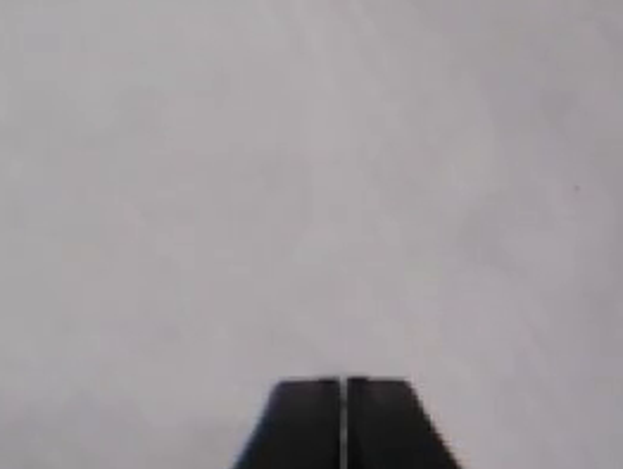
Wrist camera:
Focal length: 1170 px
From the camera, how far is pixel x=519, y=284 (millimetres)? The distance between the lens and pixel x=519, y=284 is 263 mm.
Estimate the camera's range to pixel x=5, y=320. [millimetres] The depth of pixel x=5, y=320 is 232 mm.
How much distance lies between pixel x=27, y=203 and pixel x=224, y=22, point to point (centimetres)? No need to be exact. The distance of pixel x=27, y=203 from pixel x=224, y=22 is about 7 cm.
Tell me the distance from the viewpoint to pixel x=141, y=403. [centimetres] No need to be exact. Pixel x=141, y=403 has a depth from the camera of 23 cm.
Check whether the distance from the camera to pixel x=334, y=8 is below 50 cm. yes
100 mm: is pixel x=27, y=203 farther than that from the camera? yes
